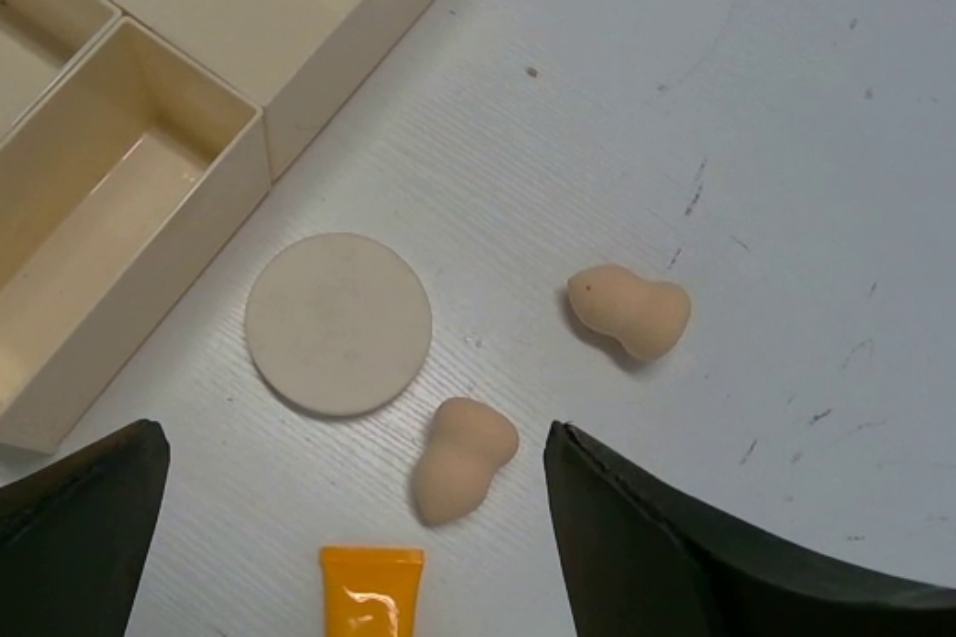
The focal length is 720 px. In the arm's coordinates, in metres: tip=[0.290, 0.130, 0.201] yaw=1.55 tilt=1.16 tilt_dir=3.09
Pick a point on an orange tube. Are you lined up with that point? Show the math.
Orange tube: pixel (370, 583)
Where the gripper would land if lowered vertically: (338, 506)
Error right in the picture: about 0.015 m
Error up in the picture: about -0.033 m
Picture right, in the arm's axes = (cos(yaw), sin(yaw)) = (cos(1.55), sin(1.55)) = (0.021, 1.000)
Picture up, in the arm's axes = (-sin(yaw), cos(yaw)) = (-1.000, 0.021)
Move = error right * picture right + error up * picture up = 0.015 * (0.021, 1.000) + (-0.033) * (-1.000, 0.021) = (0.033, 0.014) m
Target = tip + move = (0.290, 0.130) + (0.033, 0.014) = (0.323, 0.144) m
Length of the move = sqrt(0.033^2 + 0.014^2) = 0.036 m
Lined up (within 0.02 m)? 0.036 >= 0.02, so no
